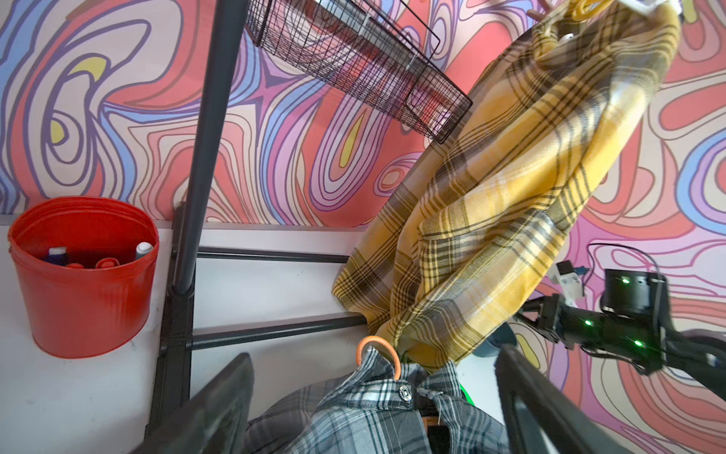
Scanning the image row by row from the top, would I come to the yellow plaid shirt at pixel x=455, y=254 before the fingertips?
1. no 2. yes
2.
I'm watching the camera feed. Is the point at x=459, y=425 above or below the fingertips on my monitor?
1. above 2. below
2.
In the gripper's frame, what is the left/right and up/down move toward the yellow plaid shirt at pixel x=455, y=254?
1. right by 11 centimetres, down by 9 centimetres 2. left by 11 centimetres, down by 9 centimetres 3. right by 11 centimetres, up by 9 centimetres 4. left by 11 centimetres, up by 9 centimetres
1.
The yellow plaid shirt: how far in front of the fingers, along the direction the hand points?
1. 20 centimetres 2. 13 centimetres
1.
